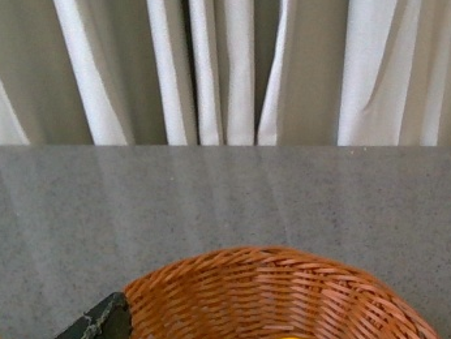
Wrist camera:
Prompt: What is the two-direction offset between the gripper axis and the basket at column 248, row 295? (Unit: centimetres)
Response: 4.8 left and 18.2 down

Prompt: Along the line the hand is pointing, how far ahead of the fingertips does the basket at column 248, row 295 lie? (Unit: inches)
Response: 8.4

